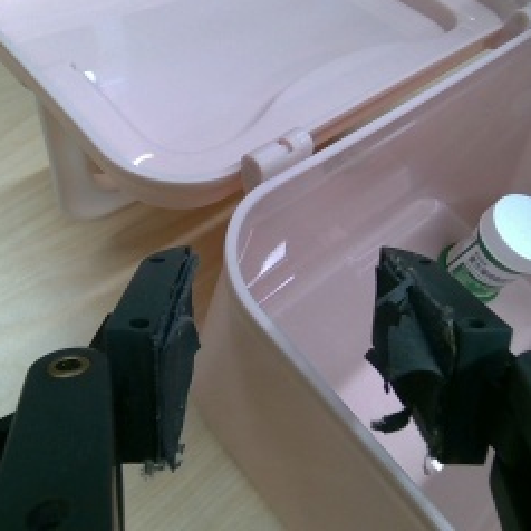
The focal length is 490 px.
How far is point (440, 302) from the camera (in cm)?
8.3
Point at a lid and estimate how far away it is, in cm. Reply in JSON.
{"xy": [177, 79], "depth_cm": 18.6}
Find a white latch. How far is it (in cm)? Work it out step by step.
Pixel: (266, 161)
Opposite edges: (242, 176), (309, 136)
Size in pixels = √((309 − 242)² + (176 − 136)²) = 78 px
True size ≈ 2.1 cm
Depth = focal length × true size ÷ size in pixels = 490 × 2.1 ÷ 78 = 13.2 cm
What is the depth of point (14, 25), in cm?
17.5
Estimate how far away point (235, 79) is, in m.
0.19
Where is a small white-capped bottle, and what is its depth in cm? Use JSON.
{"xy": [516, 244], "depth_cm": 23.3}
